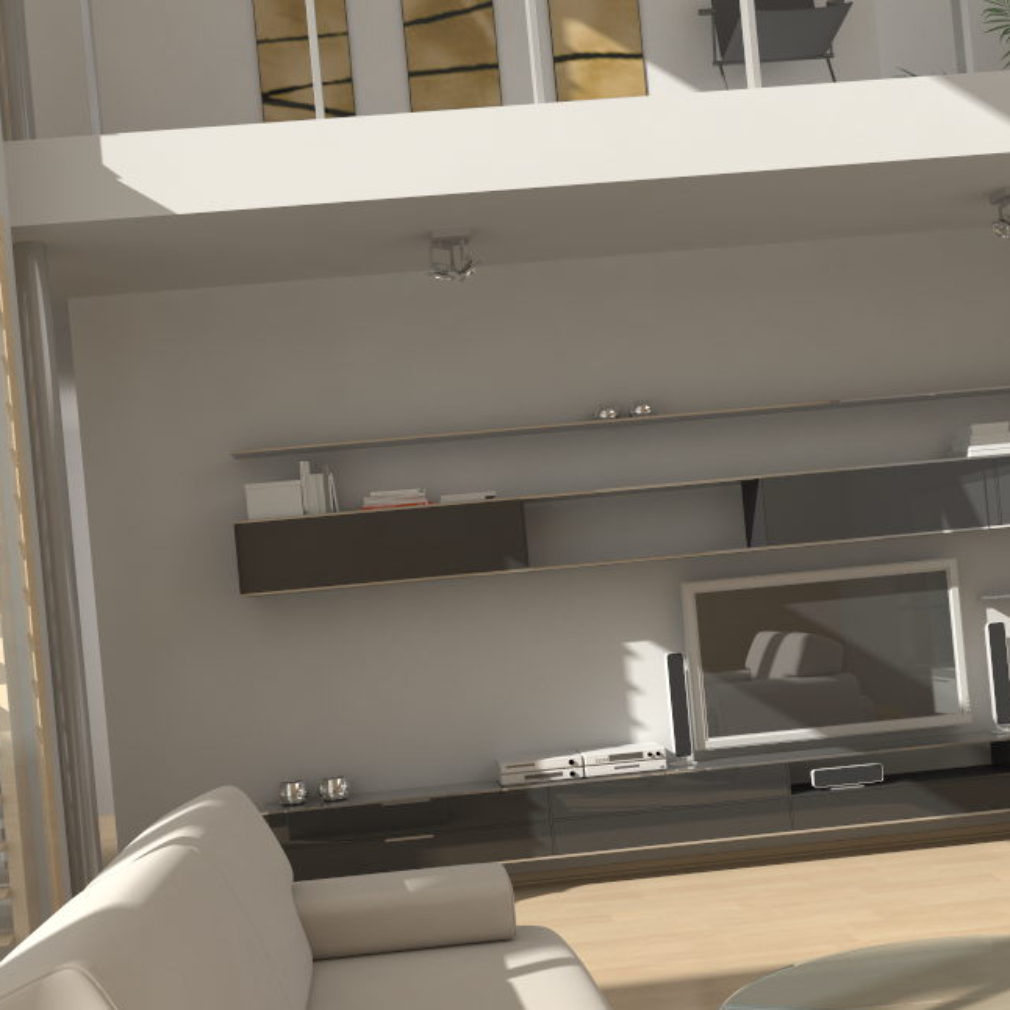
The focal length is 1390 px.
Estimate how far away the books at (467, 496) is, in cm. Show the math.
Edges: (439, 499), (495, 495)
Actual span ~ 24.0 cm
Apparent span = sqrt((495 - 439)**2 + (499 - 495)**2) = 56 px
Depth = focal length * actual span / apparent span = 1390 * 24.0 / 56 = 595.7 cm
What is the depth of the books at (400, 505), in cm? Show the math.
Edges: (361, 507), (429, 502)
Actual span ~ 28.5 cm
Apparent span = sqrt((429 - 361)**2 + (507 - 502)**2) = 68 px
Depth = focal length * actual span / apparent span = 1390 * 28.5 / 68 = 582.6 cm
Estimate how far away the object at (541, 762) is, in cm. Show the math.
Edges: (499, 769), (583, 759)
Actual span ~ 35.7 cm
Apparent span = sqrt((583 - 499)**2 + (769 - 759)**2) = 85 px
Depth = focal length * actual span / apparent span = 1390 * 35.7 / 85 = 583.8 cm
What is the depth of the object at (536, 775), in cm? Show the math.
Edges: (498, 780), (583, 773)
Actual span ~ 36.0 cm
Apparent span = sqrt((583 - 498)**2 + (780 - 773)**2) = 85 px
Depth = focal length * actual span / apparent span = 1390 * 36.0 / 85 = 588.7 cm
